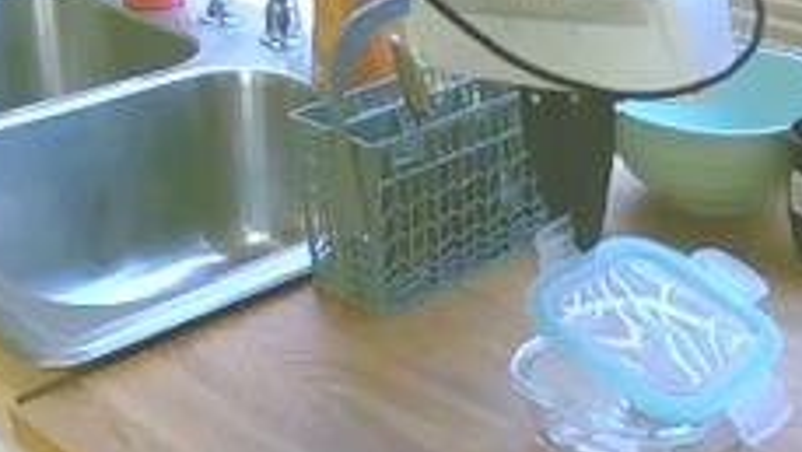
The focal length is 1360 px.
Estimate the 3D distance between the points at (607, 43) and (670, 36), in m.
0.043
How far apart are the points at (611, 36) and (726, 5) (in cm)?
6.1
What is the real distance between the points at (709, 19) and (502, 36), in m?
0.130
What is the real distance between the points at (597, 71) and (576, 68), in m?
0.014
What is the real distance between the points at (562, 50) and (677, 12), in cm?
8.5
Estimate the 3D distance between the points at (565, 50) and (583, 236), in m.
0.112
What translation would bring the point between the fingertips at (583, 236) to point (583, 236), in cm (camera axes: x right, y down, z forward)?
0.0, 0.1, -1.5
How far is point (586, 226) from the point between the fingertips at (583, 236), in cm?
1.8
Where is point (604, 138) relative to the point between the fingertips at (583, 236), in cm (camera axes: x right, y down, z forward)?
1.1, -5.3, -3.6
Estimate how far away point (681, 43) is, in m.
0.675
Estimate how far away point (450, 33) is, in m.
0.780
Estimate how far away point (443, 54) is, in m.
0.790
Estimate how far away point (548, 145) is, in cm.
77.5
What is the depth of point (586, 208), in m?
0.777
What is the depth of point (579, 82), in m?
0.733
